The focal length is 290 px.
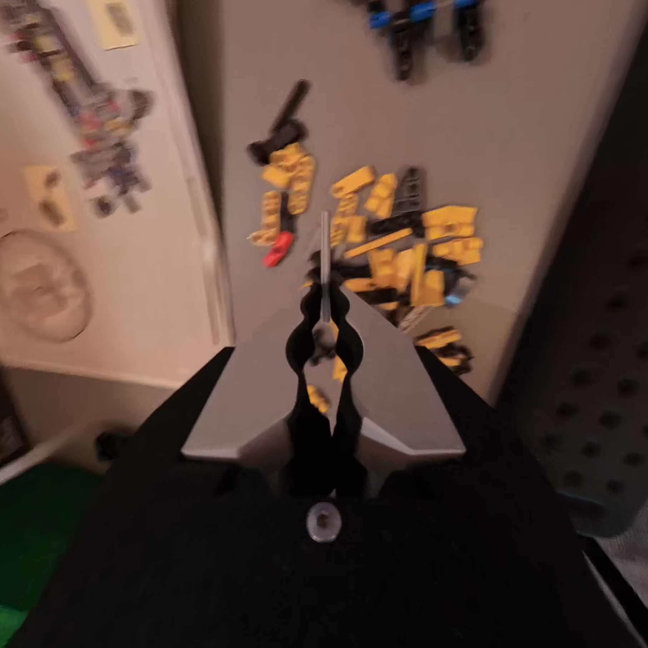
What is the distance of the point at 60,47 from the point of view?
0.507 ft

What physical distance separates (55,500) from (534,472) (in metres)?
0.333

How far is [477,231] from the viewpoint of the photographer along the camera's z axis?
0.166 meters

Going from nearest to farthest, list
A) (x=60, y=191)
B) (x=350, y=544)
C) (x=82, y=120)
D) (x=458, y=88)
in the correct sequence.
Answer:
1. (x=350, y=544)
2. (x=458, y=88)
3. (x=82, y=120)
4. (x=60, y=191)

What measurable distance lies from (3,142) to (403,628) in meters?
0.304

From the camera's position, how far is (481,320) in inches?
7.07

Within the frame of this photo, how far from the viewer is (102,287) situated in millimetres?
211

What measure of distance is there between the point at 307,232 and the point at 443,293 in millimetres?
91

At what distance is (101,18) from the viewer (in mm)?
141

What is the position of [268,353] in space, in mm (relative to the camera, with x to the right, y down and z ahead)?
(-18, 9, 94)

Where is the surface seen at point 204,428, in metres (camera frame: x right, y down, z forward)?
(-0.029, 0.025, 0.070)

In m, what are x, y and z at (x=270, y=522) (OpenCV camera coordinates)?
(-0.009, 0.034, 0.050)

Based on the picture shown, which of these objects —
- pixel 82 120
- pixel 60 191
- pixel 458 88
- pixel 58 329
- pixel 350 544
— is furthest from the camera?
pixel 58 329

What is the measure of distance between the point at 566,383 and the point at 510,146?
13.4 centimetres

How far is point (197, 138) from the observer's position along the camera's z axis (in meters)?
0.174

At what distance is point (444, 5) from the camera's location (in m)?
0.119

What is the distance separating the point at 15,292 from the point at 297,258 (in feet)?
0.734

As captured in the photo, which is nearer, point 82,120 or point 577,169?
point 577,169

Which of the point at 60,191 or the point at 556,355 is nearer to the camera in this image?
the point at 556,355

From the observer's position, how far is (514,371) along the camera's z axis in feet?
0.582

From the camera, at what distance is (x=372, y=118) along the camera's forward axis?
0.158 m

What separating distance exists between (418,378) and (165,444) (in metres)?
0.067
